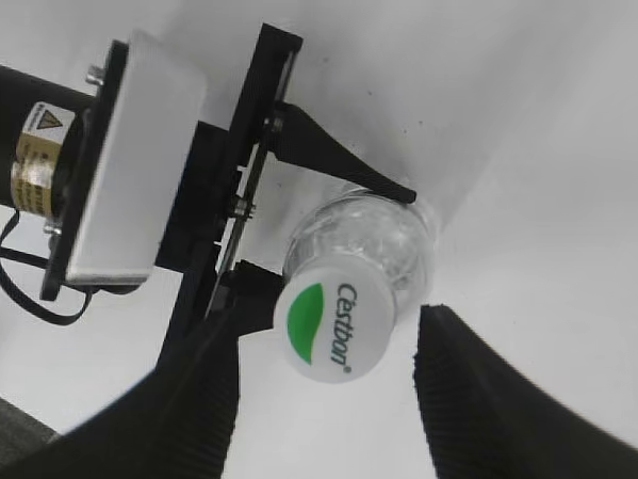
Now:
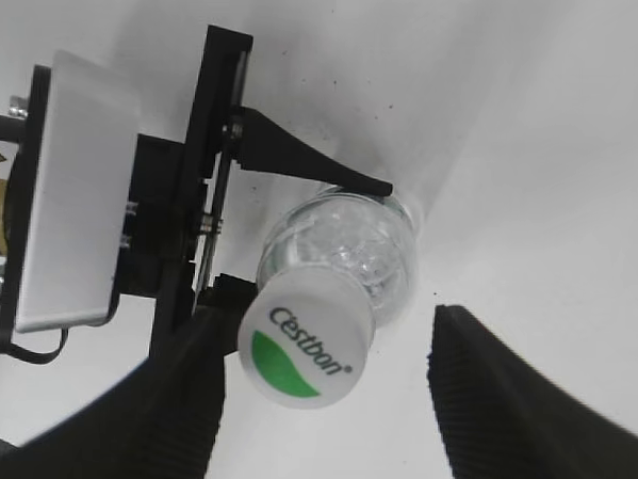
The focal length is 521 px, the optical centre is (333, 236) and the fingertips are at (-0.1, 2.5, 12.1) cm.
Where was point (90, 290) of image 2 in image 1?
[137, 252]
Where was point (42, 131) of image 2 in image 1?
[114, 101]
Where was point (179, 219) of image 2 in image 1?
[216, 199]
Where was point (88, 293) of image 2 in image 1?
[136, 254]
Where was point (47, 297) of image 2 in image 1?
[99, 252]
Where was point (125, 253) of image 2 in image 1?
[170, 223]
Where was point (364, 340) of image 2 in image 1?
[387, 330]
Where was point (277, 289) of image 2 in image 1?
[314, 269]
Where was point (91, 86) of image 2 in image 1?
[164, 65]
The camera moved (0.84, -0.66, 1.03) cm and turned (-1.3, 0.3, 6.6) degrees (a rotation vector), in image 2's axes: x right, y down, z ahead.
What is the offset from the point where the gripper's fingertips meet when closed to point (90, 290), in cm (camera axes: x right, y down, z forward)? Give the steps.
Same point in image 1: (137, 252)
Lens distortion: small
With the camera's turn undone = (137, 252) rotated by (1.3, -0.3, -6.6) degrees = (137, 263)
Shift in x = 137 - 90 = 47 px
Pixels from centre = 137 - 333 = -196 px
Depth = (focal length * move right - pixels from centre * move ahead) / shift = (521 * 0.84 - (-196) * 1.03) / 47 = (437.64 - (-201.88)) / 47 = 639.52 / 47 = 13.6 cm
Right of the camera = (x - centre x) * depth / focal length = (90 - 333) * 13.6 / 521 = -6.3 cm
Down from the camera = (y - centre y) * depth / focal length = (290 - 236) * 13.6 / 521 = 1.4 cm
From the fingertips = (right, down, depth) - fingertips = (-6.3, 1.4, 13.6) - (-0.1, 2.5, 12.1) = (-6.2, -1.1, 1.5) cm
Is that point where the fingertips would close? no
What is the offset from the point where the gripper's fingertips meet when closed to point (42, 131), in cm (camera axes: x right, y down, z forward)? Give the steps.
Same point in image 1: (114, 101)
Lens distortion: small
With the camera's turn undone = (114, 101) rotated by (1.3, -0.3, -6.6) degrees = (95, 115)
Shift in x = 95 - 42 = 53 px
Pixels from centre = 95 - 333 = -238 px
Depth = (focal length * move right - pixels from centre * move ahead) / shift = (521 * 0.84 - (-238) * 1.03) / 53 = (437.64 - (-245.14)) / 53 = 682.78 / 53 = 12.9 cm
Right of the camera = (x - centre x) * depth / focal length = (42 - 333) * 12.9 / 521 = -7.2 cm
Down from the camera = (y - centre y) * depth / focal length = (131 - 236) * 12.9 / 521 = -2.6 cm
From the fingertips = (right, down, depth) - fingertips = (-7.2, -2.6, 12.9) - (-0.1, 2.5, 12.1) = (-7.1, -5.1, 0.8) cm
Is that point where the fingertips would close? no
